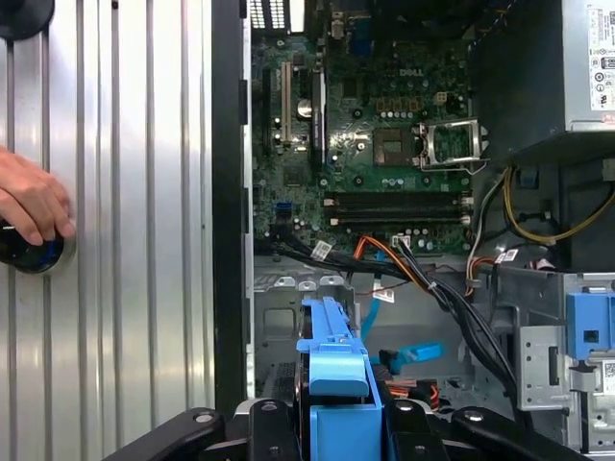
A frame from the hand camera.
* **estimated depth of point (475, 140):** 40 cm.
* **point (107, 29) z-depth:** 44 cm.
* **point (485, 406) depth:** 38 cm.
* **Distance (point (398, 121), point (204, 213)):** 24 cm.
